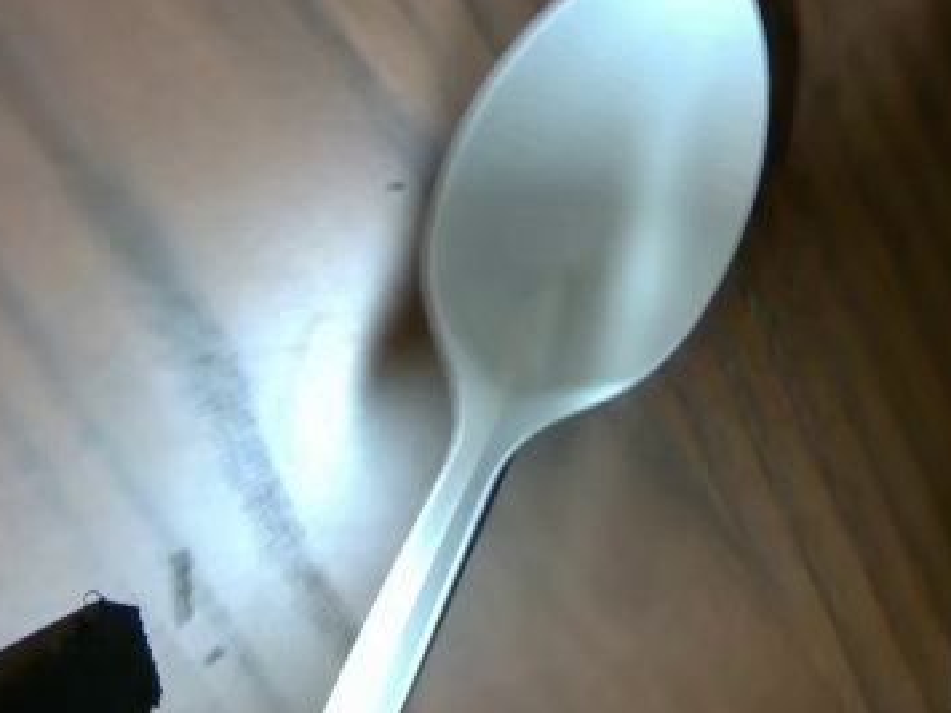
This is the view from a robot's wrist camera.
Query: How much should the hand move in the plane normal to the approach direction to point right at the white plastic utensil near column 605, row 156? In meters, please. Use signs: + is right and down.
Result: [0.008, -0.046]
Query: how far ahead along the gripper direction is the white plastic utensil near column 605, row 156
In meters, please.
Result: 0.035
